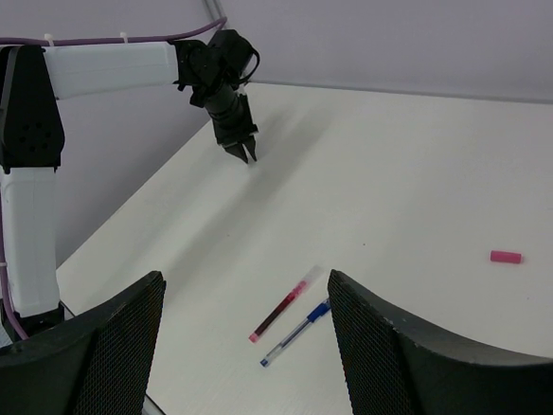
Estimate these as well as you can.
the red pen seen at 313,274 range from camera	21.1 inches
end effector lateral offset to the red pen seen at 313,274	right: 3.9 inches
